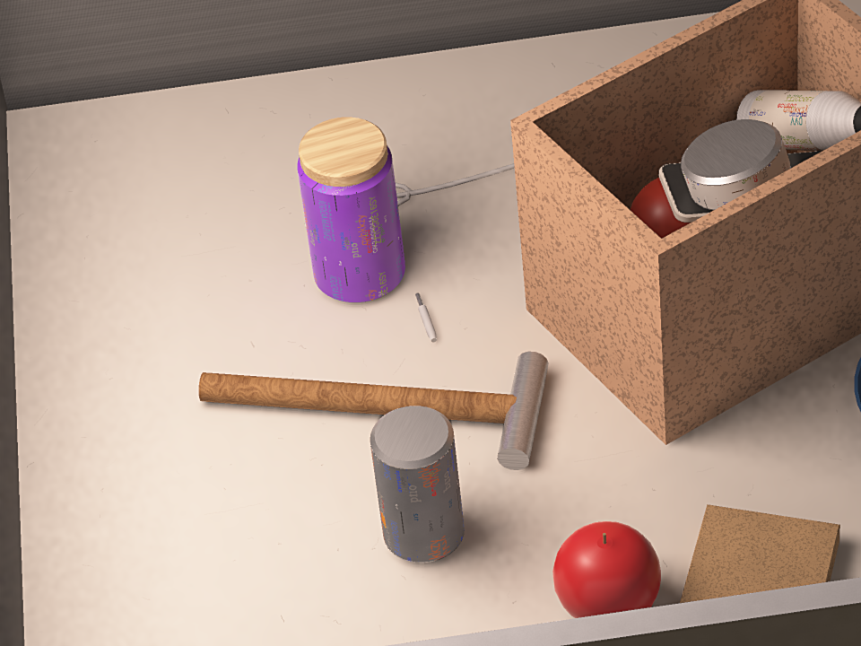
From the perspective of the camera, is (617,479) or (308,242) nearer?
(617,479)

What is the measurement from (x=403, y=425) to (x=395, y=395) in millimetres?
159

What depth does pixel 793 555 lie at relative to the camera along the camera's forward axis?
8.099 feet

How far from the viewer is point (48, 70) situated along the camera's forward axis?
2937 mm

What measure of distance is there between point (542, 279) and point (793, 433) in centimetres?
25.0

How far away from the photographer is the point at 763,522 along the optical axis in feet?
8.185

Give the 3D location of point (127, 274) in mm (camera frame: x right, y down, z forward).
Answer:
(-268, -43, 2780)

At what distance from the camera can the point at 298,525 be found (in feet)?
8.396

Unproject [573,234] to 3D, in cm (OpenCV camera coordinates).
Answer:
(11.6, -7.2, 255.1)

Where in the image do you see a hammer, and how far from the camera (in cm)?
(390,397), 261.8 cm

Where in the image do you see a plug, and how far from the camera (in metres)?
(426, 318), 2.702 metres

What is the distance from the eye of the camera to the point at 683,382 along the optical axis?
2551 mm

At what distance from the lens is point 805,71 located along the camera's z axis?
8.865 feet

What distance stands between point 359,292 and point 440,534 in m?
0.301

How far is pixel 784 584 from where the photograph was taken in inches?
96.42

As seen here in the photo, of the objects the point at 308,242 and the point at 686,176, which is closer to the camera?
the point at 686,176

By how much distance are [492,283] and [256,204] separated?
0.242 metres

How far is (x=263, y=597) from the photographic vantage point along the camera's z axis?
2.509 meters
